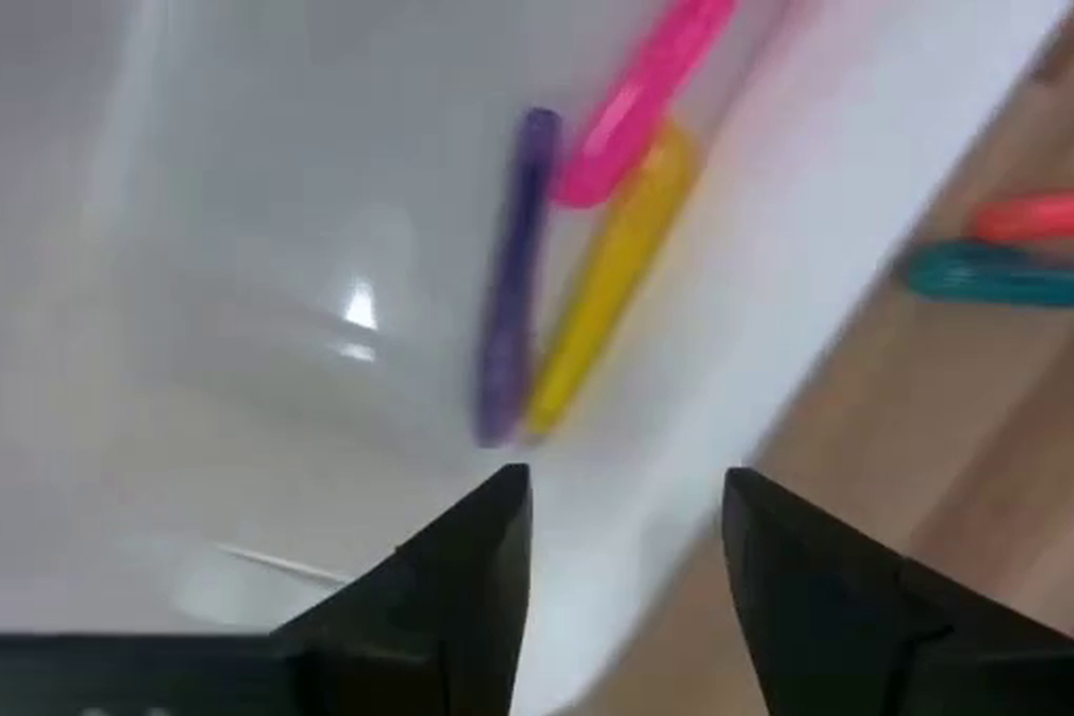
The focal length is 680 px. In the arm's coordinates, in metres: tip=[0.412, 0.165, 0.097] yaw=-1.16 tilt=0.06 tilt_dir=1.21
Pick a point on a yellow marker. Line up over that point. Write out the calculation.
Yellow marker: at (615, 274)
Spot straight below the gripper: (629, 361)
Gap right in the image ≈ -0.004 m
Gap up in the image ≈ 0.024 m
Image right, in the arm's axes = (cos(yaw), sin(yaw)) = (cos(-1.16), sin(-1.16)) = (0.399, -0.917)
Image up, in the arm's axes = (-sin(yaw), cos(yaw)) = (0.917, 0.399)
Move = gap right * image right + gap up * image up = -0.004 * (0.399, -0.917) + 0.024 * (0.917, 0.399) = (0.020, 0.013) m
New position = tip + move = (0.412, 0.165) + (0.020, 0.013) = (0.432, 0.178) m
Distance to move = sqrt(0.020^2 + 0.013^2) = 0.024 m
Lined up already (within 0.02 m)? 0.024 >= 0.02, so no
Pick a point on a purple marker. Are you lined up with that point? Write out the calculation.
Purple marker: at (512, 274)
Spot straight below the gripper: (629, 361)
Gap right in the image ≈ -0.031 m
Gap up in the image ≈ 0.024 m
Image right, in the arm's axes = (cos(yaw), sin(yaw)) = (cos(-1.16), sin(-1.16)) = (0.399, -0.917)
Image up, in the arm's axes = (-sin(yaw), cos(yaw)) = (0.917, 0.399)
Move = gap right * image right + gap up * image up = -0.031 * (0.399, -0.917) + 0.024 * (0.917, 0.399) = (0.010, 0.038) m
New position = tip + move = (0.412, 0.165) + (0.010, 0.038) = (0.422, 0.203) m
Distance to move = sqrt(0.010^2 + 0.038^2) = 0.039 m
Lined up (within 0.02 m)? 0.039 >= 0.02, so no
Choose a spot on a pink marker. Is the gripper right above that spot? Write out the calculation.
Pink marker: at (639, 95)
Spot straight below the gripper: (629, 361)
Gap right in the image ≈ 0.001 m
Gap up in the image ≈ 0.068 m
Image right, in the arm's axes = (cos(yaw), sin(yaw)) = (cos(-1.16), sin(-1.16)) = (0.399, -0.917)
Image up, in the arm's axes = (-sin(yaw), cos(yaw)) = (0.917, 0.399)
Move = gap right * image right + gap up * image up = 0.001 * (0.399, -0.917) + 0.068 * (0.917, 0.399) = (0.063, 0.026) m
New position = tip + move = (0.412, 0.165) + (0.063, 0.026) = (0.475, 0.191) m
Distance to move = sqrt(0.063^2 + 0.026^2) = 0.068 m
Lined up (within 0.02 m)? 0.068 >= 0.02, so no
